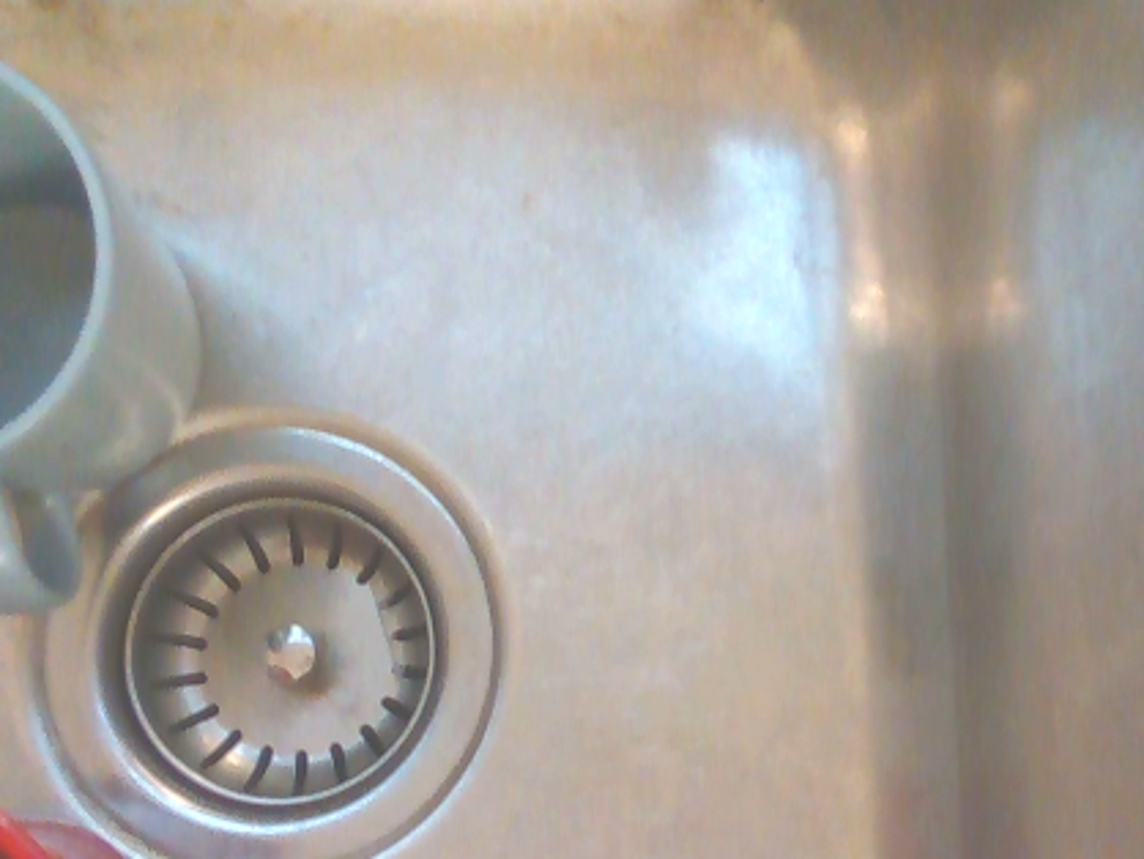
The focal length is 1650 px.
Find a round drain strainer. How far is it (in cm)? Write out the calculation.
Location: (283, 636)
Endpoints: (126, 677), (433, 626)
Span in pixels = sqrt((433 - 126)**2 + (677 - 626)**2) = 311 px
Physical span ~ 7.7 cm
Distance from the camera = focal length * physical span / span in pixels = 1650 * 7.7 / 311 = 40.9 cm
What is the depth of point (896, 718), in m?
0.404
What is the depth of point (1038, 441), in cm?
35.1
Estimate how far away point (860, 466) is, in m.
0.405
